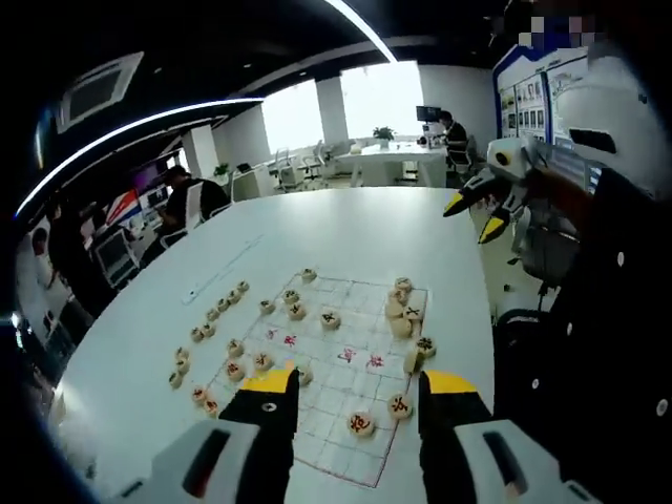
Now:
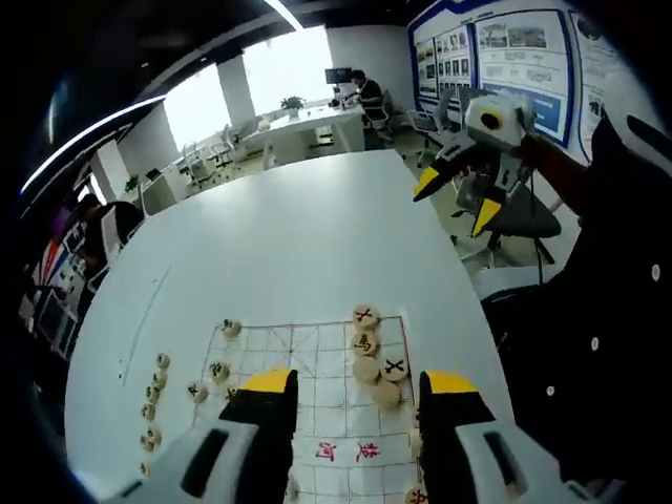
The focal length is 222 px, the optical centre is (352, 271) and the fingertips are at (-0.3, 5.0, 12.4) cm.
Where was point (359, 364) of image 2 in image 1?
[390, 306]
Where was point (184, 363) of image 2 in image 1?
[262, 290]
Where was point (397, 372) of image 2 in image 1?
[413, 315]
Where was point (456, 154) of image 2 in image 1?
[478, 185]
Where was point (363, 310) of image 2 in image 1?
[403, 279]
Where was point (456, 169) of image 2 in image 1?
[479, 196]
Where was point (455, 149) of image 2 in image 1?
[478, 181]
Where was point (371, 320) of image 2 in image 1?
[406, 285]
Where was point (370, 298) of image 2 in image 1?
[409, 275]
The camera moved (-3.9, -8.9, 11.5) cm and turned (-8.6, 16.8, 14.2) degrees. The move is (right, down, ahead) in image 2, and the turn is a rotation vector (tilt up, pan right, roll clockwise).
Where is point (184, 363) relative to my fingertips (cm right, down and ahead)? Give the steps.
Same point in image 1: (262, 290)
Lens distortion: too large to triangulate
Depth by eye ~ 22.0 cm
Right of the camera ~ -23.2 cm
Down from the camera ~ 12.8 cm
Offset = (right, down, depth) - fingertips = (-23.2, 12.8, 22.0) - (-0.3, 5.0, 12.4) = (-22.9, 7.8, 9.6) cm
Between the fingers? no
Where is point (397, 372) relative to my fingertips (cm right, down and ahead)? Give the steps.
Same point in image 1: (413, 315)
Lens distortion: too large to triangulate
Depth by eye ~ 18.6 cm
Right of the camera ~ 4.2 cm
Down from the camera ~ 9.3 cm
Offset = (right, down, depth) - fingertips = (4.2, 9.3, 18.6) - (-0.3, 5.0, 12.4) = (4.5, 4.3, 6.2) cm
Between the fingers? no
